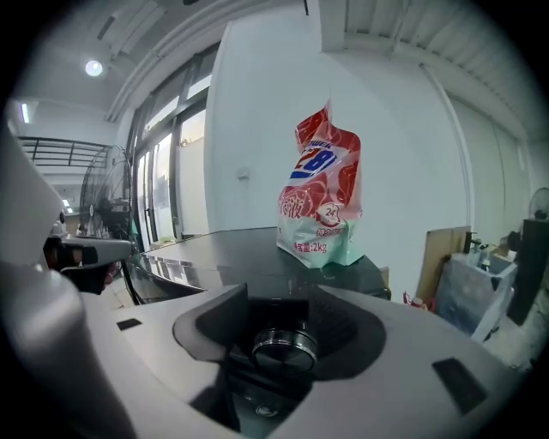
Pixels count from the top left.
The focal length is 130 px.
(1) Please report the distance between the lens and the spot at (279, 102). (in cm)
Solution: Roughly 79.7 centimetres
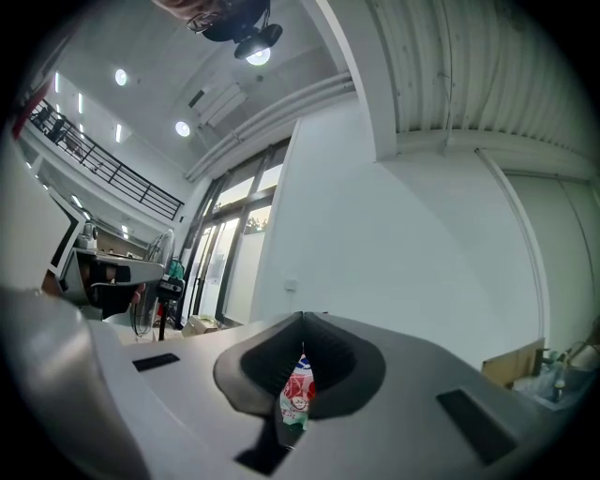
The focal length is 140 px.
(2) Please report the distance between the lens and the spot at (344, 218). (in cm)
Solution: Roughly 112.8 centimetres
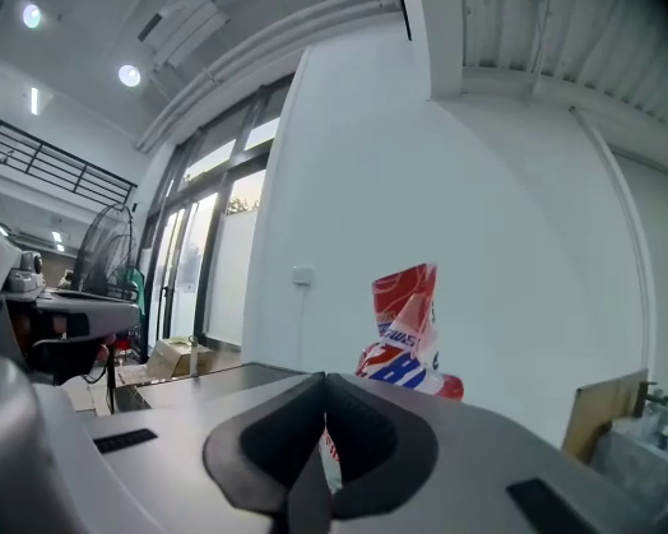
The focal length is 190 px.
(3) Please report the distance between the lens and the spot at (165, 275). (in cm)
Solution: Roughly 218.8 centimetres
